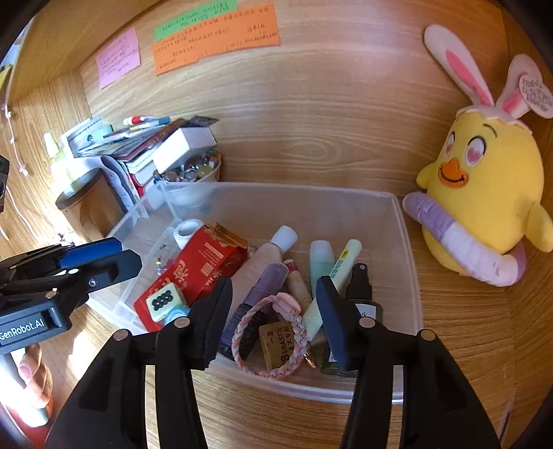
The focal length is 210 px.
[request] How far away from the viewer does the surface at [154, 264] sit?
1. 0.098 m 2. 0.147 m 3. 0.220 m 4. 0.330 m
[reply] 3.
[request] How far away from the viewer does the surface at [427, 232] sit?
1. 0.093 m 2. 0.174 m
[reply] 2.
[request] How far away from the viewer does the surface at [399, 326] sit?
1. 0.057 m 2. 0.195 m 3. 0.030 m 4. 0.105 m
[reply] 4.
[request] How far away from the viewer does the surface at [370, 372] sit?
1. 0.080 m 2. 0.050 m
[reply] 2.
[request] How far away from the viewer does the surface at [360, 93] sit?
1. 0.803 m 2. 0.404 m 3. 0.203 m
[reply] 3.
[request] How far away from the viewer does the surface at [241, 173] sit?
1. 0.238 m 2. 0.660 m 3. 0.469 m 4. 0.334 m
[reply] 4.
